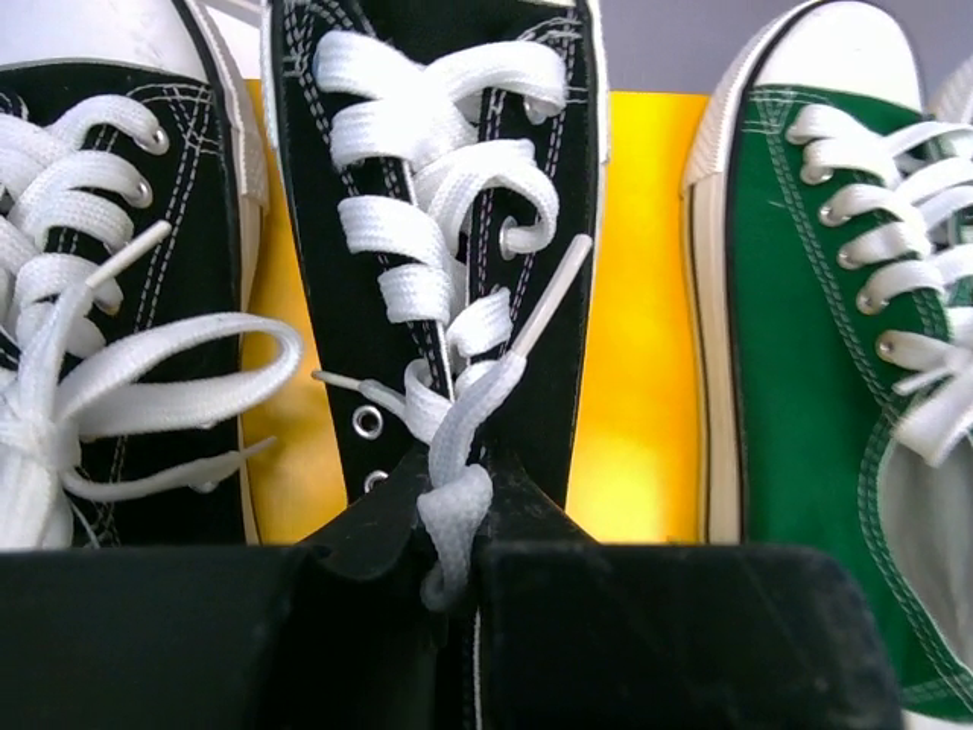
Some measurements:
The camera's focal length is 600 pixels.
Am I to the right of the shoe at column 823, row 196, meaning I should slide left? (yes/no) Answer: no
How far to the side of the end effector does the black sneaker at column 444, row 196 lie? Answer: 3 millimetres to the left
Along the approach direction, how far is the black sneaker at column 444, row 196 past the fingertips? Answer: approx. 15 millimetres
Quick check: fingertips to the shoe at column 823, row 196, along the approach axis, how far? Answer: approx. 92 millimetres
